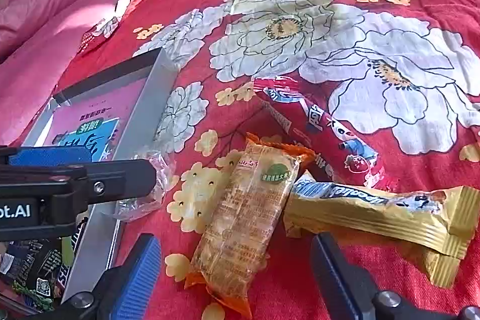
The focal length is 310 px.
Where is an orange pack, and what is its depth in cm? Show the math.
Pixel: (246, 218)
Opposite edges: (214, 298), (274, 143)
Size in pixels = sqrt((274 - 214)^2 + (298 - 143)^2) = 166 px
Real size ≈ 9.5 cm
Distance = focal length * real size / size in pixels = 310 * 9.5 / 166 = 17.7 cm
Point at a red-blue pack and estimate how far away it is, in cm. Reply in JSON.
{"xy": [321, 128], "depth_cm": 17.2}
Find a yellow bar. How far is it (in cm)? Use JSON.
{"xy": [386, 214], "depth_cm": 10.8}
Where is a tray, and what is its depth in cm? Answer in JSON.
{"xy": [140, 113], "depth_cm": 27.7}
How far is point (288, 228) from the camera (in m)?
0.164
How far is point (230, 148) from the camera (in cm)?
22.3
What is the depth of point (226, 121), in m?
0.240
